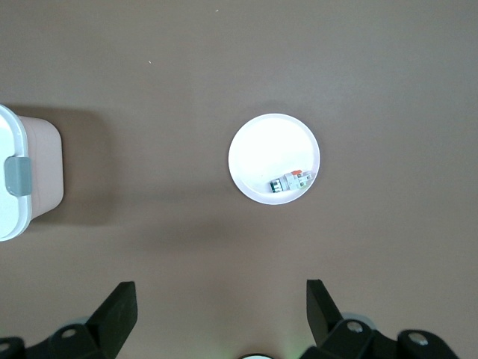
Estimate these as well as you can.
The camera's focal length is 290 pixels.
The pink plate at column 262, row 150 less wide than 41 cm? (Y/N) Y.
